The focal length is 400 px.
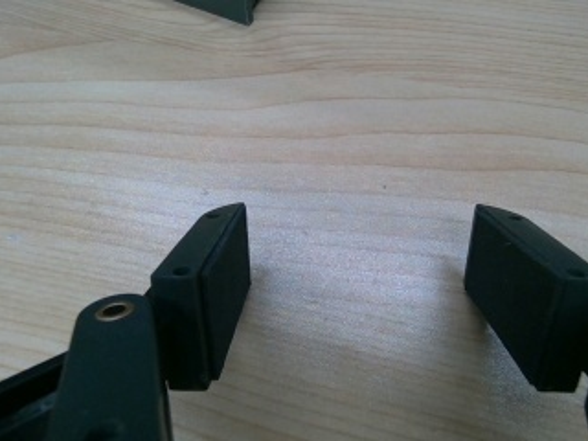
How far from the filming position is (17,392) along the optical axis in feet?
0.209

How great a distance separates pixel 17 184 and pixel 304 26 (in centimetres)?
11.4

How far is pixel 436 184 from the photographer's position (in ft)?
0.385

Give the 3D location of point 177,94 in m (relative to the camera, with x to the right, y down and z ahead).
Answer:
(-0.040, -0.044, 0.143)

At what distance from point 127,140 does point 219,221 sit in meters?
0.066

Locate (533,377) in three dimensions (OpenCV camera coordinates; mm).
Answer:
(41, 27, 65)

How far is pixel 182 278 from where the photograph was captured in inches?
2.63

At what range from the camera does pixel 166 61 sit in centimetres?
15.2

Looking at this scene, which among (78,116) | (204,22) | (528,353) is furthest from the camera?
(204,22)

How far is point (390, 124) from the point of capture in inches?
5.12

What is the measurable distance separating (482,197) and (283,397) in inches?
3.08

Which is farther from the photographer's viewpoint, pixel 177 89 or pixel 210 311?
pixel 177 89

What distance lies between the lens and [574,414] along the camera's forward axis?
0.277 ft

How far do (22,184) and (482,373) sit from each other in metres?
0.140

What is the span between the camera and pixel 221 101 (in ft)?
0.459

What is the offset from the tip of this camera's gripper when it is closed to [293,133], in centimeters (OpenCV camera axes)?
(-1.8, -3.5, 2.0)

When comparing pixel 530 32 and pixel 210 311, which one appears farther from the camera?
pixel 530 32

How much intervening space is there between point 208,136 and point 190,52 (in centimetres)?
4.4

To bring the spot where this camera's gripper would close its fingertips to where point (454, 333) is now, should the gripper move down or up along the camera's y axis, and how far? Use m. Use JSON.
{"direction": "down", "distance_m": 0.021}

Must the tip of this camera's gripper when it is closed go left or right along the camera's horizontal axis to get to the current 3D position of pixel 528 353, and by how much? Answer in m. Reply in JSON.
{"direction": "right", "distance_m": 0.023}

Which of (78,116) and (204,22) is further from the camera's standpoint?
(204,22)

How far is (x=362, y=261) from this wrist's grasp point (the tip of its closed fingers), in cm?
0.6

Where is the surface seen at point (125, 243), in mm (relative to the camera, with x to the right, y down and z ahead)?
(-47, 6, 115)

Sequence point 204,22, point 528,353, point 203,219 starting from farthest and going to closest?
point 204,22 > point 203,219 > point 528,353

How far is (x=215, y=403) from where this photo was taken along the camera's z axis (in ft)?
0.304

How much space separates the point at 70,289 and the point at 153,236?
0.024 m

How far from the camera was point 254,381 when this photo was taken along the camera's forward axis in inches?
3.71
